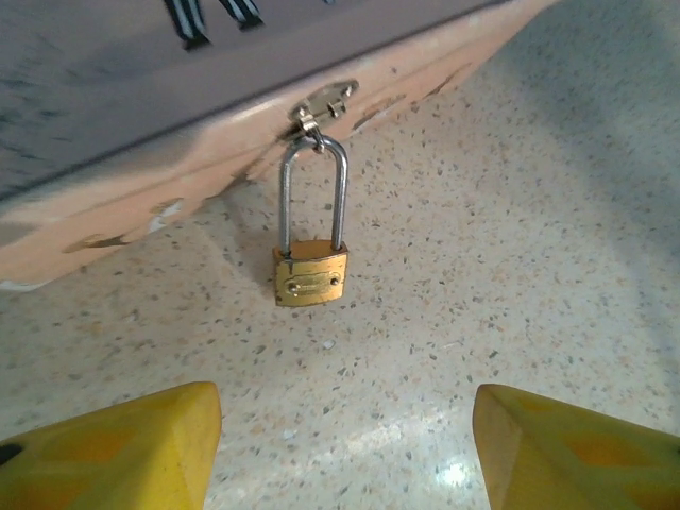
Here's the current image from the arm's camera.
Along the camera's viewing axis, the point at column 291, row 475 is 6.8 in out.
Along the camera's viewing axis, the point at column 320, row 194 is 7.6 in out.
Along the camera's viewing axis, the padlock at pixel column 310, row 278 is 6.5 in out.
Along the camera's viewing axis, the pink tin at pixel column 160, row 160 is 3.9 in out.
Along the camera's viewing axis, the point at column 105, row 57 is 3.6 in out.
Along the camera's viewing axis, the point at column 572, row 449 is 2.7 in out.
